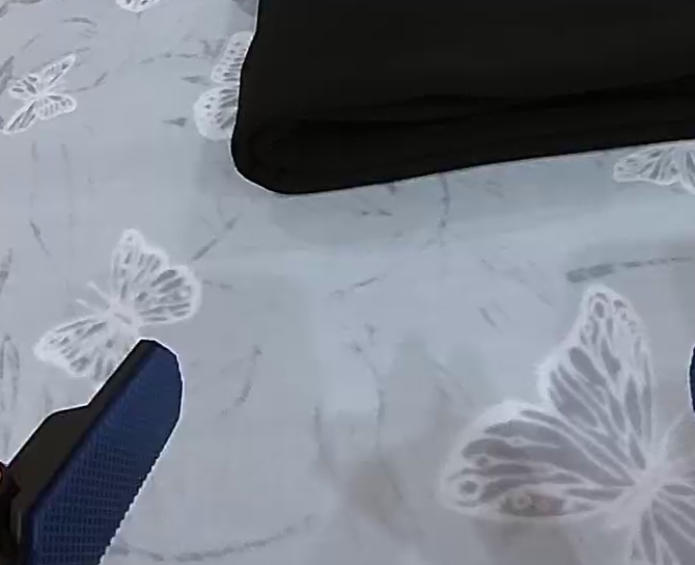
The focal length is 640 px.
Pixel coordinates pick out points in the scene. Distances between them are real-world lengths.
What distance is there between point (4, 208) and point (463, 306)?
0.774 feet

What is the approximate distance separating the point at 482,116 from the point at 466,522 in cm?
15.4

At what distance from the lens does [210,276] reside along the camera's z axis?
25.8cm

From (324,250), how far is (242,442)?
0.276 feet

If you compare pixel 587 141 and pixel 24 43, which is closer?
pixel 587 141

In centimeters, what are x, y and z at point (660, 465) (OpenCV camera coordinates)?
(9.8, 6.4, 18.5)

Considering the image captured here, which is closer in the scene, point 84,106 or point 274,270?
point 274,270

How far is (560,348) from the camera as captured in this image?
0.215 m

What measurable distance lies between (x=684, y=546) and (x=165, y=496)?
169mm

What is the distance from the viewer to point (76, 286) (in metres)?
0.265

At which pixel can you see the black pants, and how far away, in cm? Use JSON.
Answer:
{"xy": [539, 28], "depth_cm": 24.1}

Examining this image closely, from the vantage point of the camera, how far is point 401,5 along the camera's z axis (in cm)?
26.3

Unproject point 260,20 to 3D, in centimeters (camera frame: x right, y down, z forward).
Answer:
(-4.3, -12.1, 28.0)

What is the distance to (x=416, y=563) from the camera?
18.5 cm

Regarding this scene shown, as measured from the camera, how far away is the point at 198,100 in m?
0.323

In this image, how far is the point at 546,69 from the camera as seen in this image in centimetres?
23.1

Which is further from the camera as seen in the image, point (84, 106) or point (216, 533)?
point (84, 106)

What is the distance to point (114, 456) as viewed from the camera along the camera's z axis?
0.096 m

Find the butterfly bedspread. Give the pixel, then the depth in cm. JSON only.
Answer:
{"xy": [331, 310], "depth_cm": 24.0}
